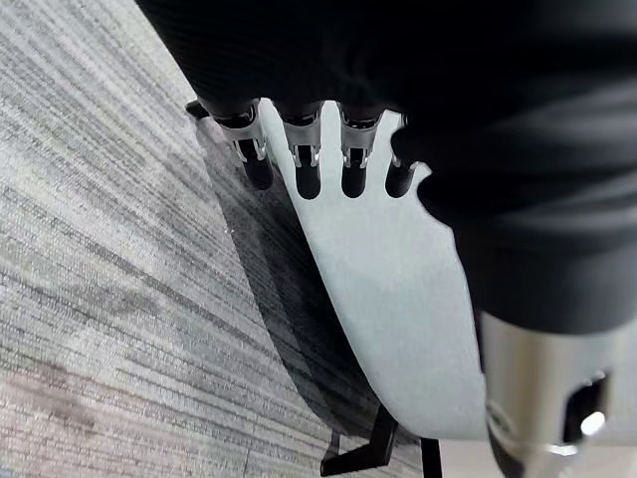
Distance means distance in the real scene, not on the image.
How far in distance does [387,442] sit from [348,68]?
0.550 m

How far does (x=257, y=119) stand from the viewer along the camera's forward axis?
0.127 meters

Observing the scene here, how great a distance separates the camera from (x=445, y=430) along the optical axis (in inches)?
16.22

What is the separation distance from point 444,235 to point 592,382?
0.276m

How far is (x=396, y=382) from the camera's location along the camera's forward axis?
0.396m

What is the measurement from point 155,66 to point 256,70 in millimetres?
527

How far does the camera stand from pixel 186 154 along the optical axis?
481 mm

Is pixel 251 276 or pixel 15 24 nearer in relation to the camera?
pixel 15 24

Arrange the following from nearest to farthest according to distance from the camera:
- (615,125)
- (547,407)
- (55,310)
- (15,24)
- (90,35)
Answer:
(615,125) < (547,407) < (55,310) < (15,24) < (90,35)

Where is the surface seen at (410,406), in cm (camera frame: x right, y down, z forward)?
(11.0, 19.5, 40.6)

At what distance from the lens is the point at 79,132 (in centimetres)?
35.8

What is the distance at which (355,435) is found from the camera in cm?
67.1

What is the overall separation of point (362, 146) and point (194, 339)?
36.0cm

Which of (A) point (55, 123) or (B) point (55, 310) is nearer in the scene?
(B) point (55, 310)

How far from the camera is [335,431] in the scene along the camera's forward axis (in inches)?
24.35

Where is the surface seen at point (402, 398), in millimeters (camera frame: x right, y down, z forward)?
(100, 184, 405)

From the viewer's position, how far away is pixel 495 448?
8.2cm

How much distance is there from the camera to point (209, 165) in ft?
1.697

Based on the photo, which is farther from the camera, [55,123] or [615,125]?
[55,123]

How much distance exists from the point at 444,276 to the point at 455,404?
170 millimetres

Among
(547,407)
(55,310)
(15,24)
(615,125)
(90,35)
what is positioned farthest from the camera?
(90,35)

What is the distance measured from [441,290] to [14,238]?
1.365 feet

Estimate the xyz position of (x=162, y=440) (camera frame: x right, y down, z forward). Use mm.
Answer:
(-180, 203, 346)
